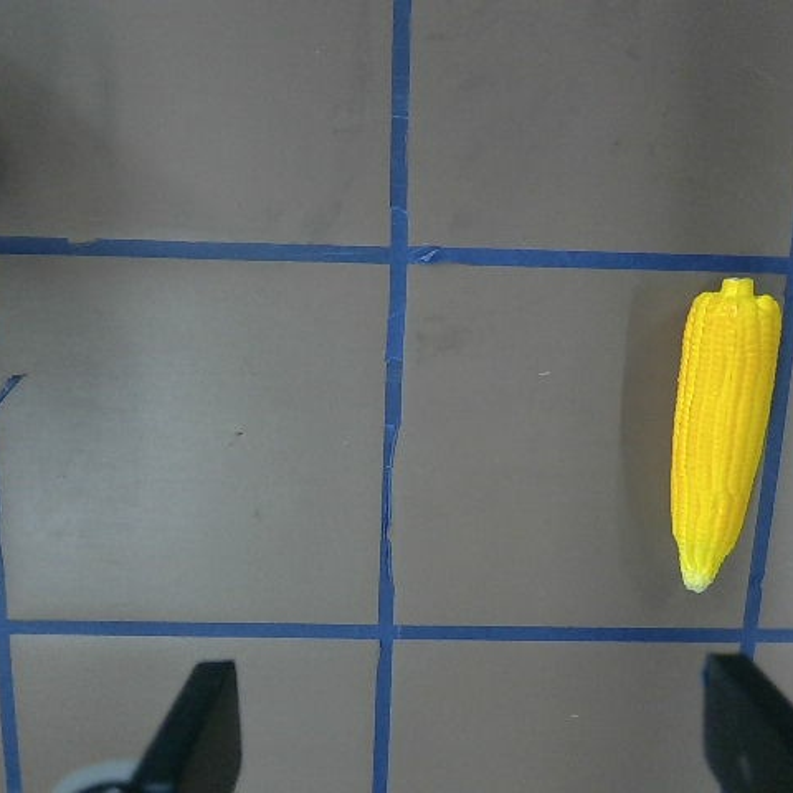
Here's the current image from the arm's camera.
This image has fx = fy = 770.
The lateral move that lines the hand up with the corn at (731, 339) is 0.159 m to the right.
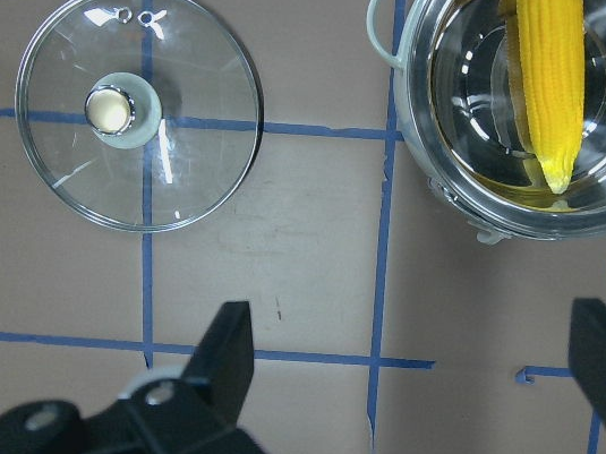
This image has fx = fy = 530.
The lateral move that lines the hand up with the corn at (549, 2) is 0.120 m to the right.
